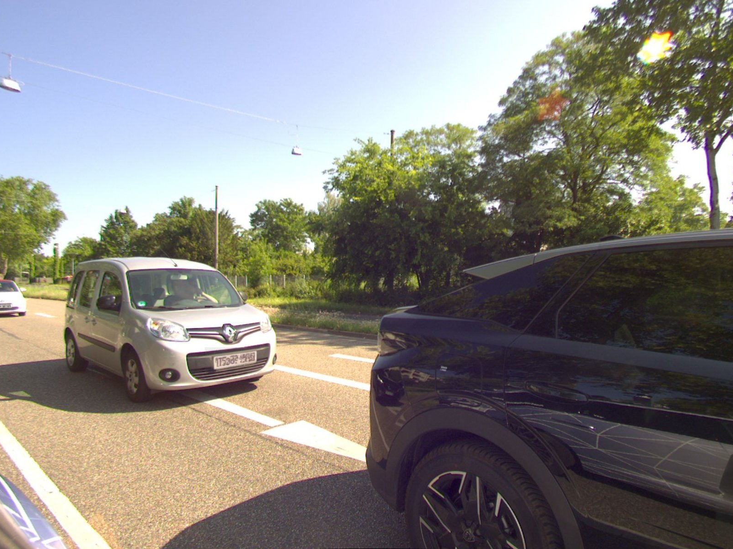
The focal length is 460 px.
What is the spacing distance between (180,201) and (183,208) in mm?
1004

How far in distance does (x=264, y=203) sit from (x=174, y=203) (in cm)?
1174

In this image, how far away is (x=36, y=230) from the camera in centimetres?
7832

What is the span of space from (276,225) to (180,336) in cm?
5693

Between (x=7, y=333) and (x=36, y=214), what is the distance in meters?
79.4

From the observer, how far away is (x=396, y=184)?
867 inches

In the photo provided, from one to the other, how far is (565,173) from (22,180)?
88611mm

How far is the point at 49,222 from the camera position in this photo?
79.5 metres

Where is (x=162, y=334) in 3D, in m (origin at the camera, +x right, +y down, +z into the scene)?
(-2.28, 0.65, 5.17)

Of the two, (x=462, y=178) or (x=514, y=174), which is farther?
(x=462, y=178)

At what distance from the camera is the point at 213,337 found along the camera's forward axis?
5370 mm

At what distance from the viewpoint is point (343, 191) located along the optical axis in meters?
26.1

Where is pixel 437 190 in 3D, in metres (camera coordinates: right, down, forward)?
(3.19, -3.67, 20.33)

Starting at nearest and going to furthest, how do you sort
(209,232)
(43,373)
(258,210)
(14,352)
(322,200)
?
1. (43,373)
2. (14,352)
3. (209,232)
4. (258,210)
5. (322,200)

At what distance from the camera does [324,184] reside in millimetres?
26342

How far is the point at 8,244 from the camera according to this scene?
7500 centimetres

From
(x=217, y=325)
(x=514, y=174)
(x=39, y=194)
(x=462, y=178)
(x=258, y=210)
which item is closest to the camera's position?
(x=217, y=325)

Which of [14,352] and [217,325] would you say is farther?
[14,352]

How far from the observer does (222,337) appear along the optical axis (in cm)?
545

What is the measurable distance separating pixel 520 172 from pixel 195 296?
14.3 m

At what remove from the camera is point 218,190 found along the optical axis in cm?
4903

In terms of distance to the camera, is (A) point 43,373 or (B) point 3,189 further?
(B) point 3,189

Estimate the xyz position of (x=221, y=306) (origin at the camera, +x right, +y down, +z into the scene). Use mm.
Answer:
(-2010, 428, 6390)
